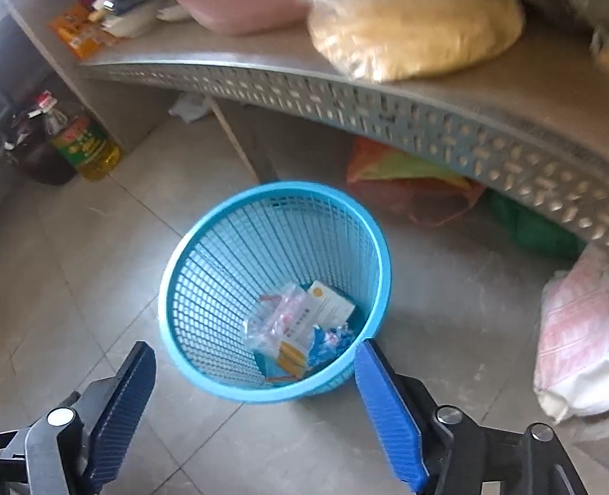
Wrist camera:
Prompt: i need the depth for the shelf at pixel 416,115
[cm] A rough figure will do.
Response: 23 cm.

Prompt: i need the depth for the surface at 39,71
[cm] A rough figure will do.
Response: 94 cm.

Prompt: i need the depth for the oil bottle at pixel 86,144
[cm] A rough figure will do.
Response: 86 cm.

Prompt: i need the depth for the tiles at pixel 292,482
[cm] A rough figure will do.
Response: 40 cm.

